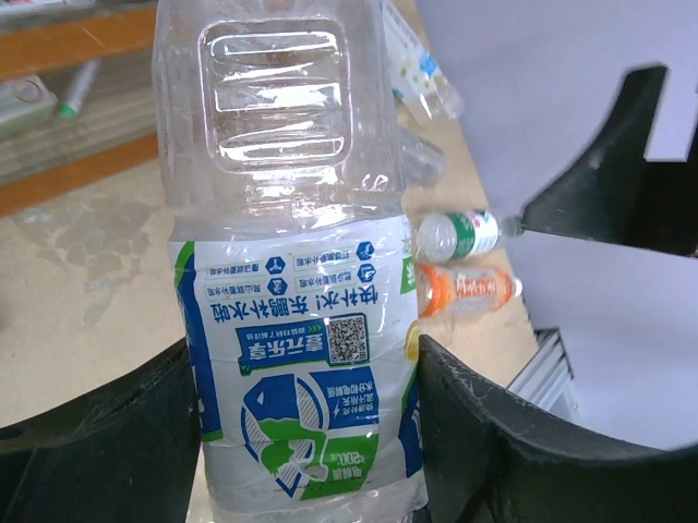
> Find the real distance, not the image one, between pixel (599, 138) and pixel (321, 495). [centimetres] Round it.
~24 centimetres
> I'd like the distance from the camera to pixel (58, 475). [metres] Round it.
I'd say 0.06 metres.
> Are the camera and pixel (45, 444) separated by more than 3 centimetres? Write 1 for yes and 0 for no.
1
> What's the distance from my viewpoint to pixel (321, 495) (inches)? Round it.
Roughly 5 inches from the viewpoint.
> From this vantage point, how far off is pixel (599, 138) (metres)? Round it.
About 0.26 metres.
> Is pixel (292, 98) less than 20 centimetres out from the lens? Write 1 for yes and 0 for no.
1
